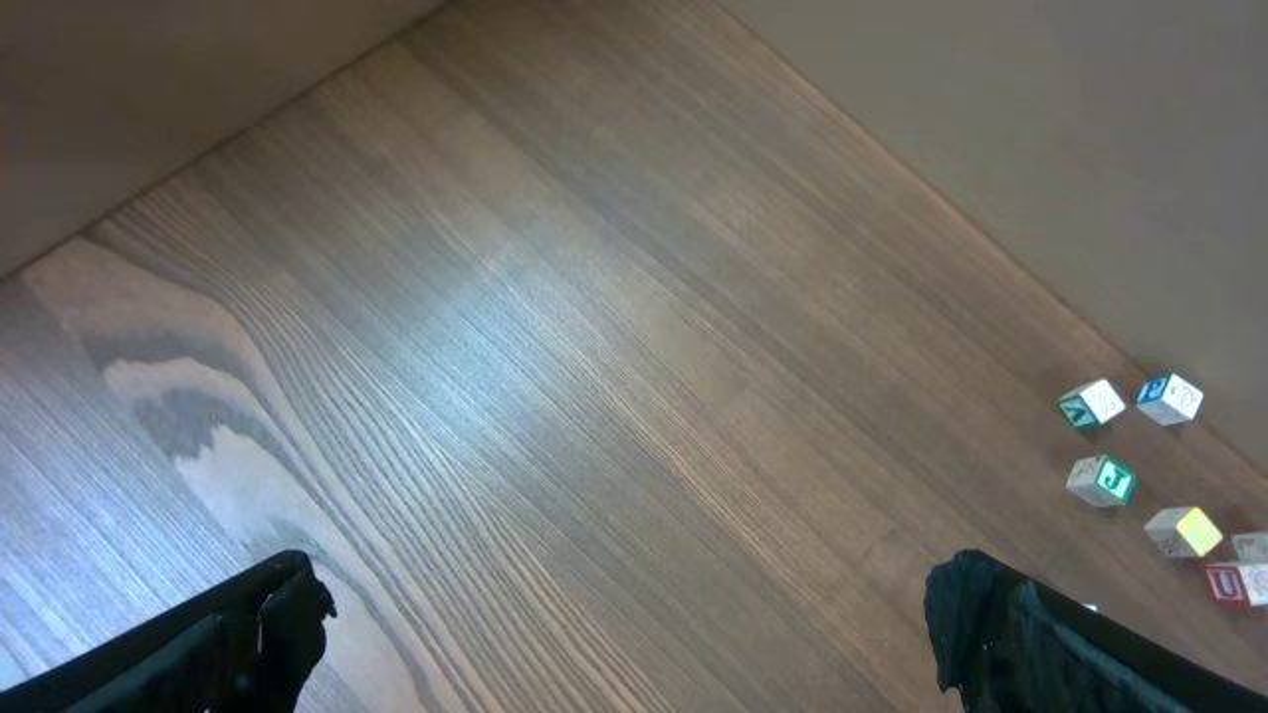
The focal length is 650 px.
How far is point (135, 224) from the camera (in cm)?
53.6
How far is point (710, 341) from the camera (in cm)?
55.6
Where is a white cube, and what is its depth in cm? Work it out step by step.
Position in the image: (1169, 399)
Edges: (1155, 421), (1184, 378)
Apparent size = sqrt((1184 - 1155)**2 + (421 - 378)**2) = 52 px
Actual size ~ 4.3 cm
Distance from the camera = focal length * actual size / apparent size = 650 * 4.3 / 52 = 53.8 cm
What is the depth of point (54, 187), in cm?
48.6
